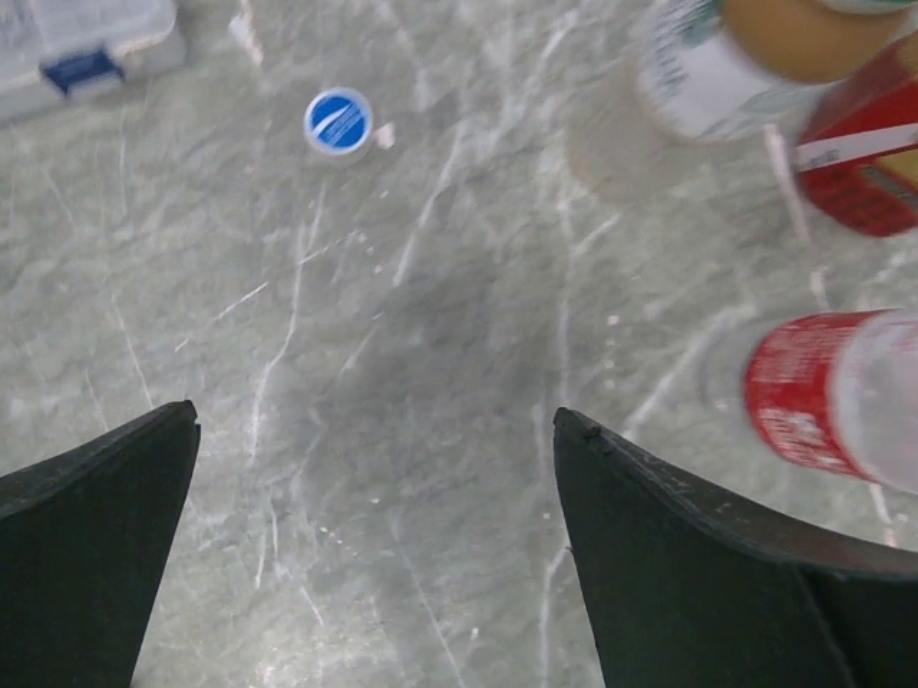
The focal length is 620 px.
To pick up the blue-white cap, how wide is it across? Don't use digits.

twenty-nine millimetres

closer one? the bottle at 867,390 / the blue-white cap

the bottle

